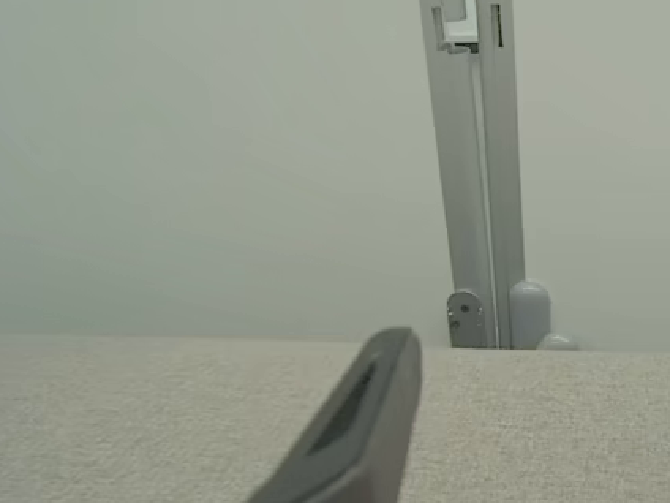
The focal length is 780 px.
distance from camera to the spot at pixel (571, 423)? 353 mm
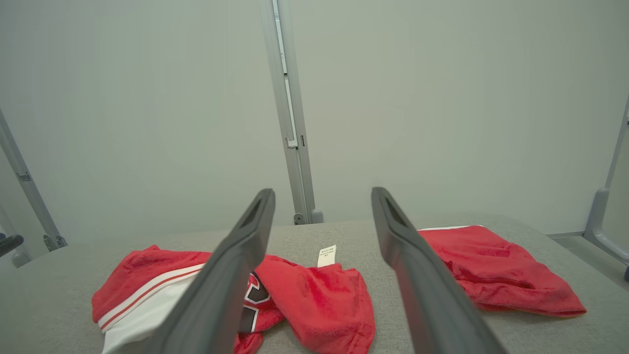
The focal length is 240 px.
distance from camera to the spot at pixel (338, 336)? 232 mm
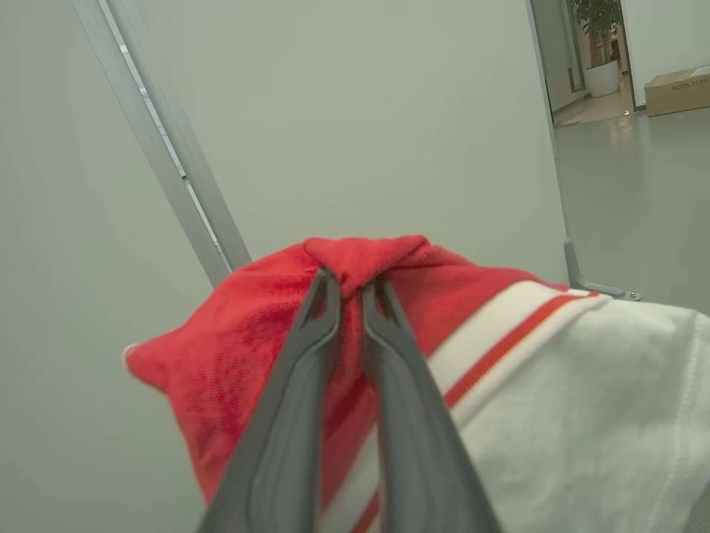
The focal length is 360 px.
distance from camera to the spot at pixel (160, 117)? 513 mm
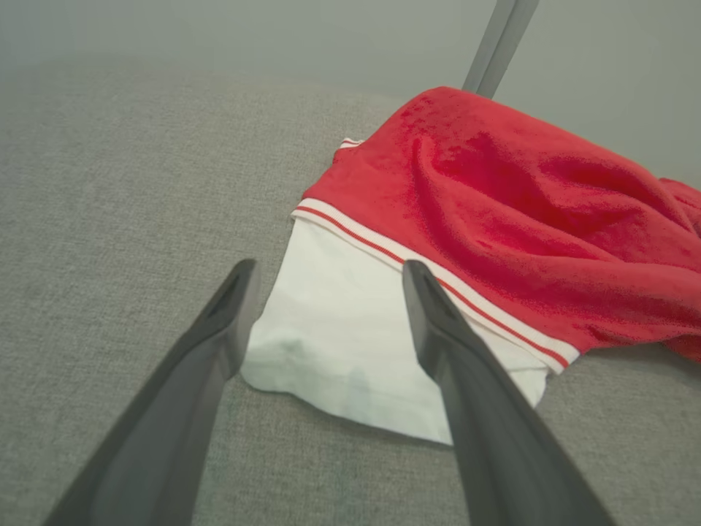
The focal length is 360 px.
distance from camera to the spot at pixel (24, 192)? 185 mm
